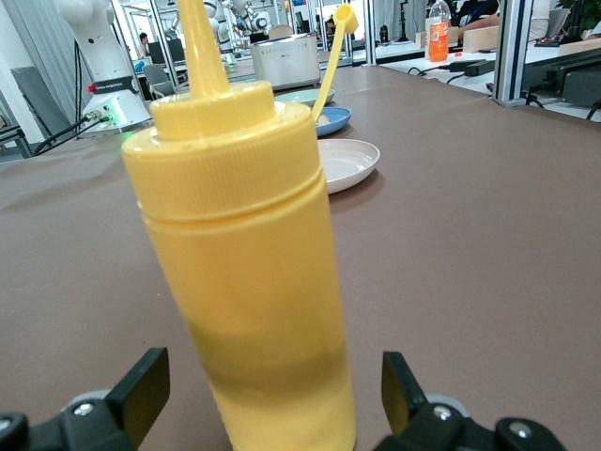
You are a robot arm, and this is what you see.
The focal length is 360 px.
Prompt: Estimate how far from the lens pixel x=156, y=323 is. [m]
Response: roughly 0.288 m

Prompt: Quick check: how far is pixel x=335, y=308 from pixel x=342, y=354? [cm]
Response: roughly 2.6 cm

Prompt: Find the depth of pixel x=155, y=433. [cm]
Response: roughly 20.3 cm

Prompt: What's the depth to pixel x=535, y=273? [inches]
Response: roughly 10.6 in

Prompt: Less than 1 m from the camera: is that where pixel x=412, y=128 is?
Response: yes

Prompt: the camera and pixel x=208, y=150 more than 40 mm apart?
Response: yes

